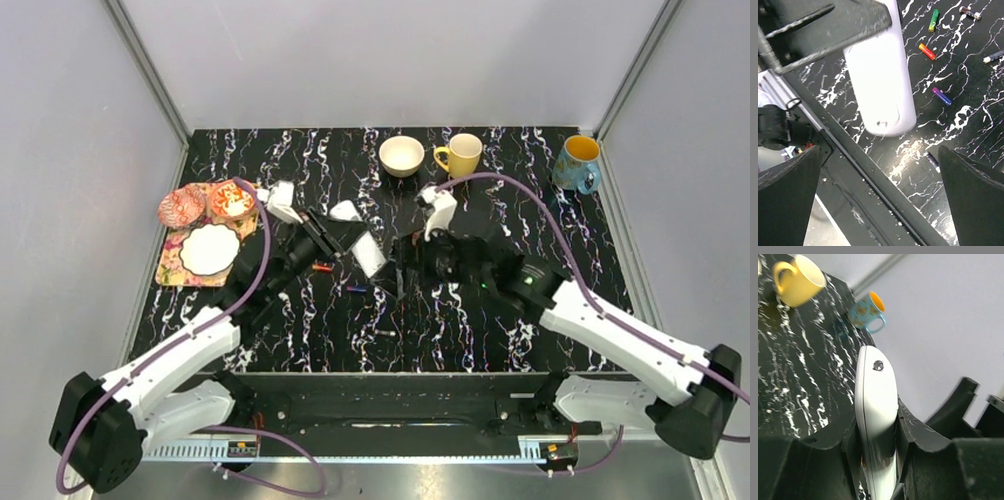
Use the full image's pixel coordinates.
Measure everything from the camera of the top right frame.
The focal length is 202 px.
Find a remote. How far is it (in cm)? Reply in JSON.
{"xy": [880, 77], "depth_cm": 13.9}
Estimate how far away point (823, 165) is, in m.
0.48
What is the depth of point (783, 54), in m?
0.13
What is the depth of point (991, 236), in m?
0.08
